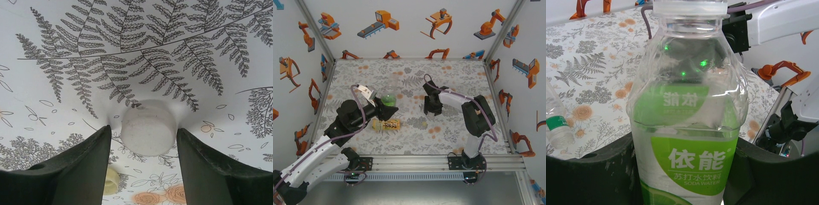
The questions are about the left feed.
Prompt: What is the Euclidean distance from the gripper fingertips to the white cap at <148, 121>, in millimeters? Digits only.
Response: 18

